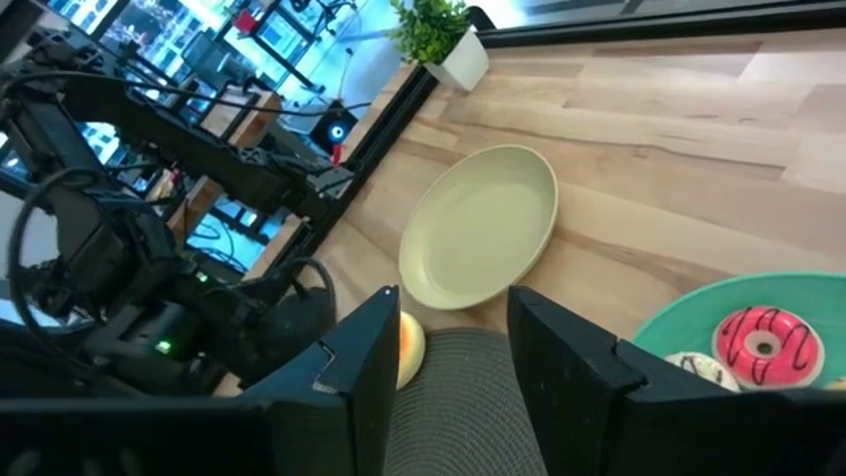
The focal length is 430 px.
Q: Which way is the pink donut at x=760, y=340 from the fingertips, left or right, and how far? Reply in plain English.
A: The left-right offset of the pink donut at x=760, y=340 with respect to the end effector is 18.1 centimeters to the right.
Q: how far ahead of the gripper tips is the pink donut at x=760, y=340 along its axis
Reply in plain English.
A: In the pointing direction, the distance still to close between the jaws and the pink donut at x=760, y=340 is 10.8 centimeters.
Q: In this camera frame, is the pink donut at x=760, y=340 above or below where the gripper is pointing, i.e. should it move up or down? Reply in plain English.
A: Pointing the TCP at the pink donut at x=760, y=340 means moving it in the image down.
